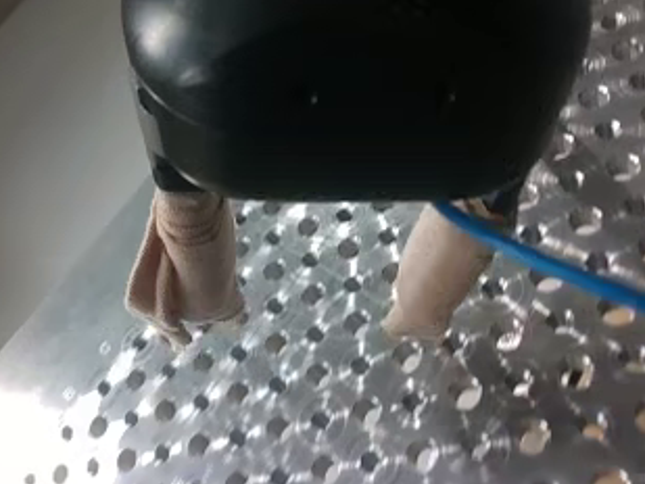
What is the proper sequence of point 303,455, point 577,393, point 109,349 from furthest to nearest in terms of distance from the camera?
1. point 109,349
2. point 303,455
3. point 577,393

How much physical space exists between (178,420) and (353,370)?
2.50 inches

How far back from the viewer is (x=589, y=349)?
0.556ft

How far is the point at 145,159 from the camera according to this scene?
56.01 inches

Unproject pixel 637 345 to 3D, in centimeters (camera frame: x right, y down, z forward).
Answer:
(8.0, 2.6, 16.5)

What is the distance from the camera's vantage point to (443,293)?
0.142 meters

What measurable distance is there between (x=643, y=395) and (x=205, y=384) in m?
0.130

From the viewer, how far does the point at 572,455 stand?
15.8 centimetres

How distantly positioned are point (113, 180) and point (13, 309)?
359 mm

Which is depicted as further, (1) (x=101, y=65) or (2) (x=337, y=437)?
(1) (x=101, y=65)

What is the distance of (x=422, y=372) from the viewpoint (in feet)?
0.604

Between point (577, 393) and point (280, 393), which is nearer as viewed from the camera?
point (577, 393)

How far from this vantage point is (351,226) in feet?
0.728

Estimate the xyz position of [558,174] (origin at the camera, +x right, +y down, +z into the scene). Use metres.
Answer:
(0.072, -0.021, 0.200)

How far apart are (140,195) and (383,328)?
5.32 inches

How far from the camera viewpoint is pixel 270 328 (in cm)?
21.4

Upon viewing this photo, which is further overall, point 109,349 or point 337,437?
point 109,349

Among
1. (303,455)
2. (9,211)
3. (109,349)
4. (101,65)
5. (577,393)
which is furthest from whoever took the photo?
(101,65)

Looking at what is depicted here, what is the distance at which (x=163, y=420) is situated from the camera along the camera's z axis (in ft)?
0.693

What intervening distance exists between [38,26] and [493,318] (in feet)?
7.045

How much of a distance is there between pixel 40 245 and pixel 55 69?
63.1cm

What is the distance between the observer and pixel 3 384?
0.826ft

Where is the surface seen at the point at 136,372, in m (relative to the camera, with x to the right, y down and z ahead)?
(-0.068, 0.048, 0.227)
